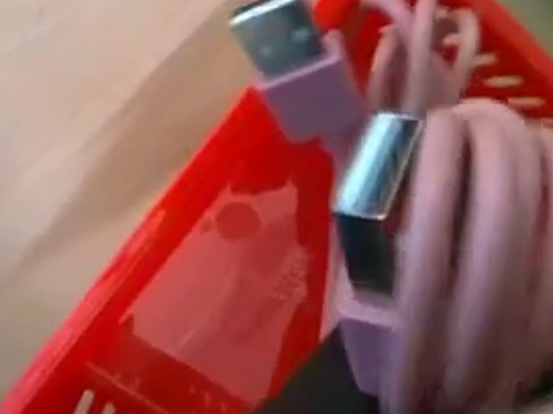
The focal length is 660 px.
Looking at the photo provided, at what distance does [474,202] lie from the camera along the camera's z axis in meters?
0.06

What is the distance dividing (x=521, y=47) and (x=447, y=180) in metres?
0.07

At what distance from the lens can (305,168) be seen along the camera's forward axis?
17.8 centimetres

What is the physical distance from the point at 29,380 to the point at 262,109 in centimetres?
7.2

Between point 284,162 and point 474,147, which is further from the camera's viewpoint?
point 284,162

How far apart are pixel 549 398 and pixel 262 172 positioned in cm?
12.0

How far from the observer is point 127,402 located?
168 mm

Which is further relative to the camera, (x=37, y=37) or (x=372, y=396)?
(x=37, y=37)

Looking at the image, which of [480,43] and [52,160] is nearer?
[480,43]

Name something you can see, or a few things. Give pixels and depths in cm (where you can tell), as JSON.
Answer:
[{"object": "coiled pink USB cable", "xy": [478, 284]}, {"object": "red basket", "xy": [194, 323], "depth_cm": 19.0}]

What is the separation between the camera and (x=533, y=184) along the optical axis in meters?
0.06

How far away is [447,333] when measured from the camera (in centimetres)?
6.4

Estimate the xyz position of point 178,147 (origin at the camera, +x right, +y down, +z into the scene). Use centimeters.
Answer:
(-2.6, -1.6, 18.2)

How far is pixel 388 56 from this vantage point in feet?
0.37

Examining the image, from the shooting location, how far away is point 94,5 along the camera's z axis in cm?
17.1

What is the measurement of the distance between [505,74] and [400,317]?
80mm

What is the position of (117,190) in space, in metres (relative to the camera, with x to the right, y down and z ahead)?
(-0.042, -0.004, 0.185)

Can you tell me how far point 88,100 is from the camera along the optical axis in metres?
0.18
